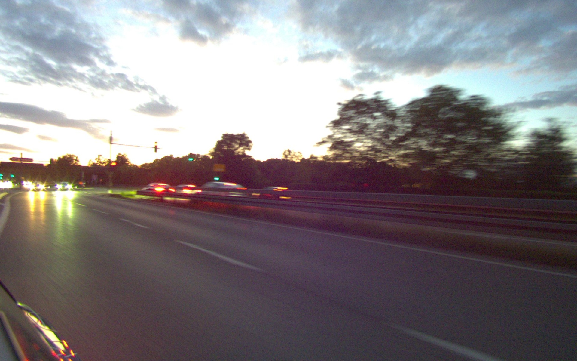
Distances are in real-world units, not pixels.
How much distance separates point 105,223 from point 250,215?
5330mm

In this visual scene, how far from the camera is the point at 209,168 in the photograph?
199ft

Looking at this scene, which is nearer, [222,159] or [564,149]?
[564,149]

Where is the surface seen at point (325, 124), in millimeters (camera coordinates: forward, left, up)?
(38784, -5385, 6911)

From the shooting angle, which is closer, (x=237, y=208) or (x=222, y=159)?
(x=237, y=208)

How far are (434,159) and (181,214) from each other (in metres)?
23.3

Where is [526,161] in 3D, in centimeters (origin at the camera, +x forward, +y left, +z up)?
(2829, -2286, 170)

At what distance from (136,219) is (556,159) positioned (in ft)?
105

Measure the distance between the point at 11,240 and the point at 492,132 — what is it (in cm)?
3172

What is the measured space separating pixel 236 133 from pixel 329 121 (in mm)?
24486

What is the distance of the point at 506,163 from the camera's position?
2773cm

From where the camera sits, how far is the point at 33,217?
41.4 ft

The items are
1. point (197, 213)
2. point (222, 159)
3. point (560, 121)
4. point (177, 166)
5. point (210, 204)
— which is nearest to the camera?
point (197, 213)

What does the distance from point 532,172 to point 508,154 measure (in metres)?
5.14

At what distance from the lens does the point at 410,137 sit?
106ft

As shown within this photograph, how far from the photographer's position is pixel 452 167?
26255 millimetres

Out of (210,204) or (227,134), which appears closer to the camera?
(210,204)

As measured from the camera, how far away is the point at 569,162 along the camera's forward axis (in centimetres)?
2430

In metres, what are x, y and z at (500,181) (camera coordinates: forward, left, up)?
(27.41, -19.81, -0.17)

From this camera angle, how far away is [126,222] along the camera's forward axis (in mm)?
10755

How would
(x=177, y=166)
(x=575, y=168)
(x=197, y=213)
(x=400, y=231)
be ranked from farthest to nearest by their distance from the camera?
(x=177, y=166) → (x=575, y=168) → (x=197, y=213) → (x=400, y=231)

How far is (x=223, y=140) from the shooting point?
56.6 metres

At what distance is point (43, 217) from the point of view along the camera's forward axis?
41.6 feet
